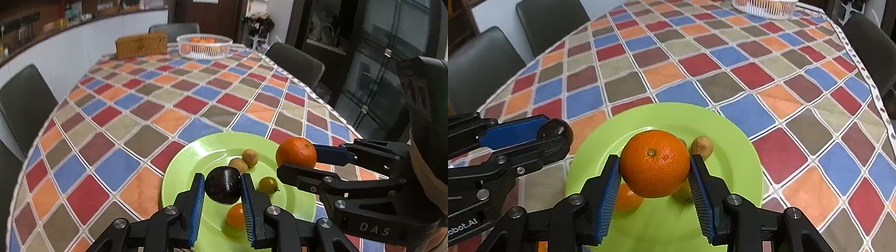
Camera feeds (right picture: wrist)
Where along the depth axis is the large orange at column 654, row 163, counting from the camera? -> Its depth is about 10.4 cm.
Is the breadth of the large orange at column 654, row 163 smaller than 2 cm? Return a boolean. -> false
